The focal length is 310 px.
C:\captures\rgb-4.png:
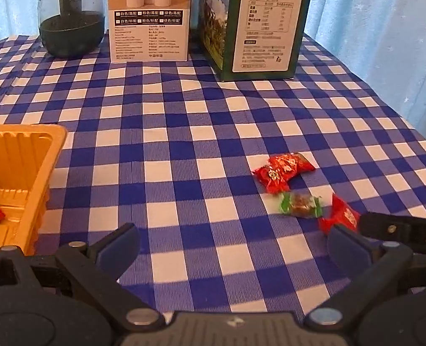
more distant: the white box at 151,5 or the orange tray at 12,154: white box
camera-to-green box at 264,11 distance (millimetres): 389
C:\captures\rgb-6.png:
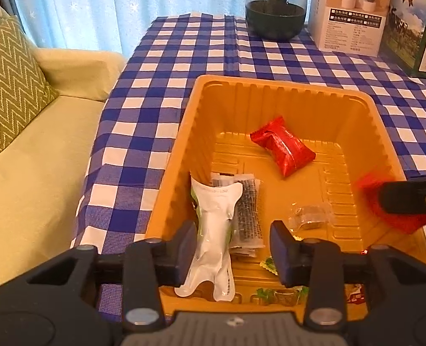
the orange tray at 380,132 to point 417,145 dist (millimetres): 135
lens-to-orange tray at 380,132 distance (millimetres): 289
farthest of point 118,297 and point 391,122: point 391,122
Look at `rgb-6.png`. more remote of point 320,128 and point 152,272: point 320,128
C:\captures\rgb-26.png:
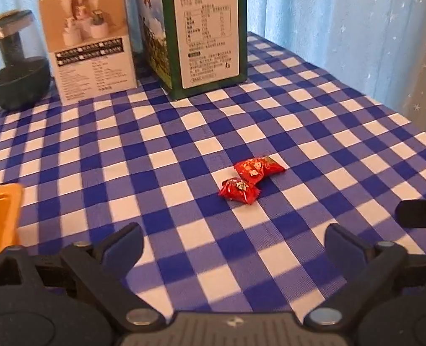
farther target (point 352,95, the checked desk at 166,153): point 352,95
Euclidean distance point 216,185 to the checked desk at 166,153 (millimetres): 77
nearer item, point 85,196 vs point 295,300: point 295,300
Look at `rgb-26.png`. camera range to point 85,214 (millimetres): 296
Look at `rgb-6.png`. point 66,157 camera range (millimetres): 830
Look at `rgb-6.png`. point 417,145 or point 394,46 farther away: point 394,46
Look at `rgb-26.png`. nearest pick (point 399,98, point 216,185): point 216,185
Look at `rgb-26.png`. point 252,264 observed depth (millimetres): 252
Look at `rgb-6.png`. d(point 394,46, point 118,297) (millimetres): 646
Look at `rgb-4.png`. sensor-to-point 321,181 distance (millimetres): 329
